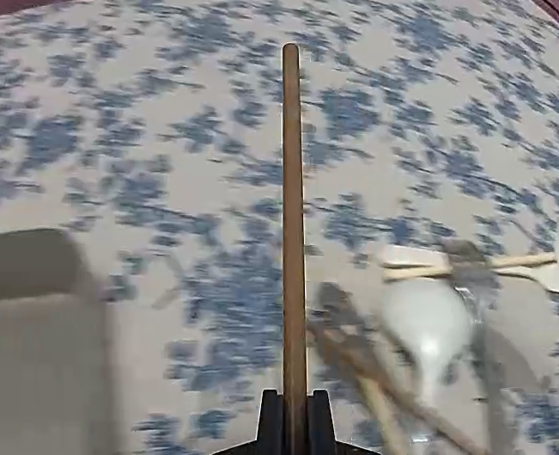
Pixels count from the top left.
- Can you tell how far the white ceramic spoon near x=425, y=328 is from the camera?
- 26.0 centimeters.
- How much distance separates the camera from the blue-flowered tablecloth near x=39, y=121?
- 39.1 centimeters.
- From this vantage point, how far off is the point at x=387, y=206?
- 34.2 centimeters.
